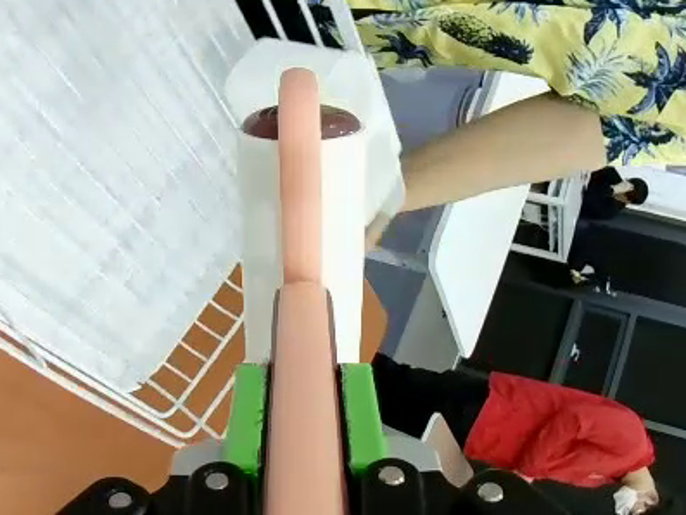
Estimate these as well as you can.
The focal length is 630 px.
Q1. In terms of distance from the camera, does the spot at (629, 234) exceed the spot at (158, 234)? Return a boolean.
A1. True

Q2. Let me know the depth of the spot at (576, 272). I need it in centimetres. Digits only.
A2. 522.4

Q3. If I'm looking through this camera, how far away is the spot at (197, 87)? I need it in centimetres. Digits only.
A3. 56.1

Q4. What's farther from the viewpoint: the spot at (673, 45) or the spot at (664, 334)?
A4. spot at (664, 334)

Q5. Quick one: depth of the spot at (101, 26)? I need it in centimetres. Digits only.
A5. 44.3

